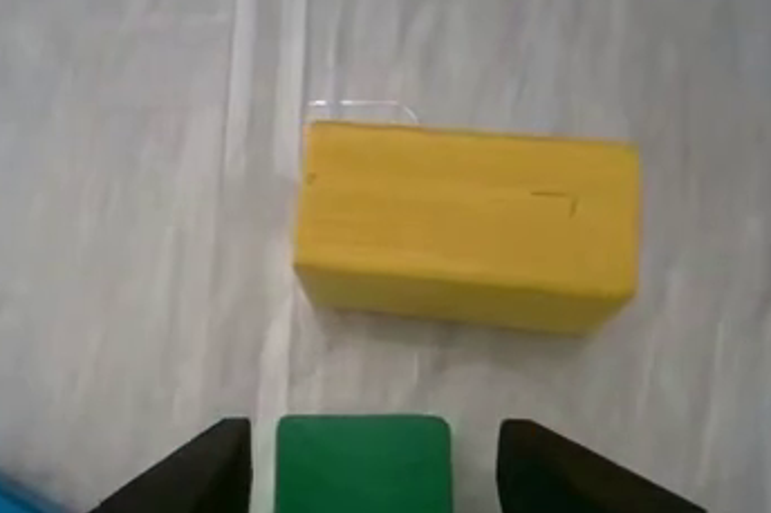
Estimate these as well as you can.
<question>Determine the physical width of the yellow block @ (462,225). [centimetres] Roughly is fine. Tell me briefly.</question>
<answer>About 4 cm, judging by the image.</answer>
<question>Work out how long the yellow block @ (462,225) is. [centimetres] Roughly is fine. Tell me briefly.</question>
<answer>Around 6 cm, longest side.</answer>
<question>Let me check the distance from the yellow block @ (462,225) to the green block @ (361,467). [centimetres] Roughly is fine. Tell me briefly.</question>
<answer>Close to 5 cm.</answer>
